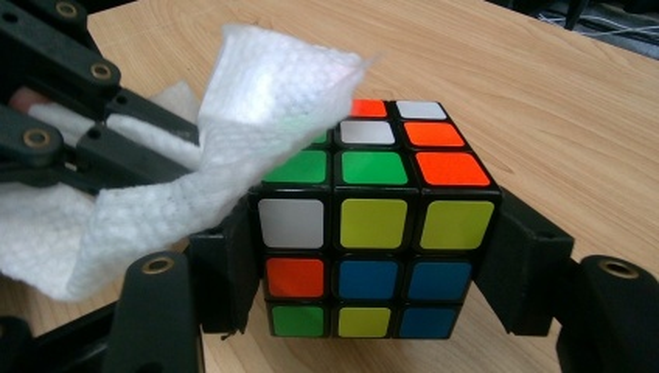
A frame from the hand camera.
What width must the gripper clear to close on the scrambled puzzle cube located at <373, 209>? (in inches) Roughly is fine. 2 inches
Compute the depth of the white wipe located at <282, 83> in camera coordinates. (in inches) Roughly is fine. 3 inches
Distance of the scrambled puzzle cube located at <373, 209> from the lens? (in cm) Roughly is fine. 7 centimeters
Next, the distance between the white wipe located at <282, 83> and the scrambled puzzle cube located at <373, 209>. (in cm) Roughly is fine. 4 centimeters
